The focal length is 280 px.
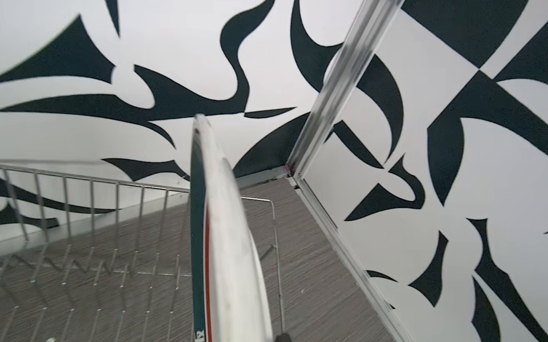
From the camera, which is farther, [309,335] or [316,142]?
[316,142]

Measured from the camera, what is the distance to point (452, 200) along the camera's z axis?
1.239 ft

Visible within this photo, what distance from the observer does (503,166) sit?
32.8 centimetres

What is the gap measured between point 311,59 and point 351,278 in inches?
12.81

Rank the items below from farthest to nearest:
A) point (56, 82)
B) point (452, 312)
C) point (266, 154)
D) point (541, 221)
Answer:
point (266, 154)
point (452, 312)
point (541, 221)
point (56, 82)

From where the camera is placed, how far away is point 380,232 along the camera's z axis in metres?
0.48

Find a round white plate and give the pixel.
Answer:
(226, 237)

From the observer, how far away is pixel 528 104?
0.30 metres

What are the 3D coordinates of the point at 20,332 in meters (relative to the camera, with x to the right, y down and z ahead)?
(-0.267, 0.159, 0.275)

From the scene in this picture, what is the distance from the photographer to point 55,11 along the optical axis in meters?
0.23

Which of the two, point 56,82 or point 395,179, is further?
point 395,179

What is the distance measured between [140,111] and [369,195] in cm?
37.1

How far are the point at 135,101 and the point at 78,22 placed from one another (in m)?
0.09

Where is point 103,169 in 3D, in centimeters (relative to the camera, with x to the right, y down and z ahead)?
(-22.3, -0.2, 35.7)

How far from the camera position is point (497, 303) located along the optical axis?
1.163ft

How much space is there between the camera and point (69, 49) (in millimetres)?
253

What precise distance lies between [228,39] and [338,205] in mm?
347

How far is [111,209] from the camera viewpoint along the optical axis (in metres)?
0.40
